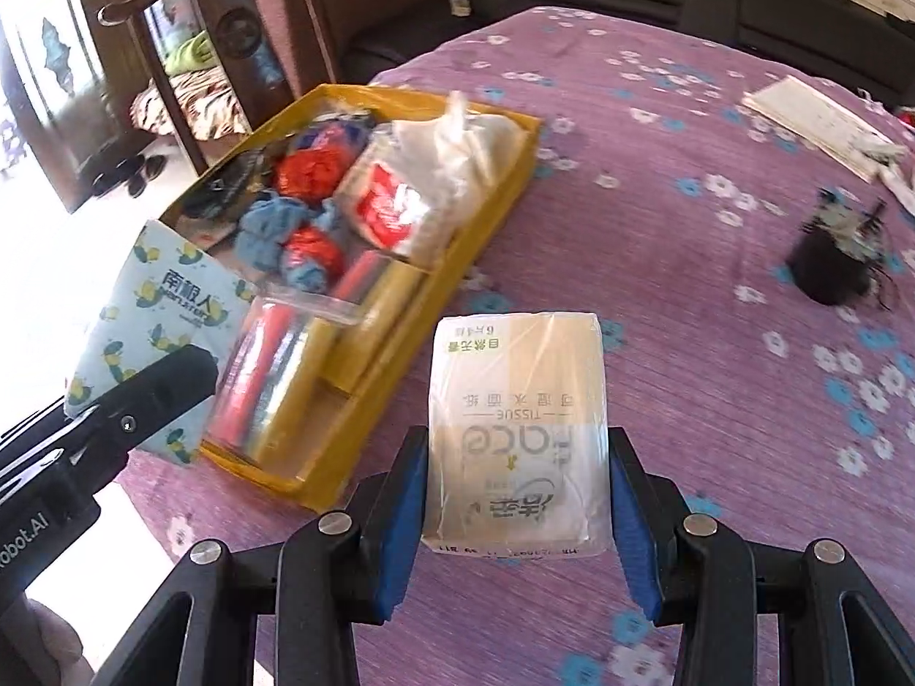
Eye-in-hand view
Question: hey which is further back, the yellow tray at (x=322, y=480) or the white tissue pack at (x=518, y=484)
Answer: the yellow tray

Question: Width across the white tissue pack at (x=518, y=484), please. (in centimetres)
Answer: about 4.5 centimeters

